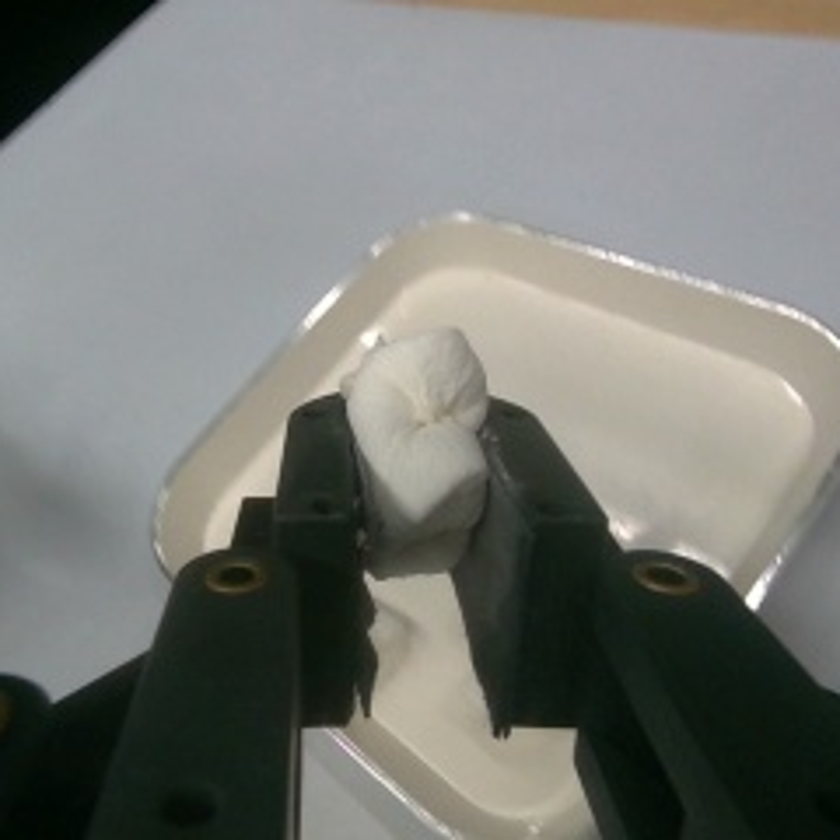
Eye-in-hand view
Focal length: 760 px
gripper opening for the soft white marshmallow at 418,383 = 0.6 inches.
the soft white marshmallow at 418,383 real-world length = 1.3 inches.
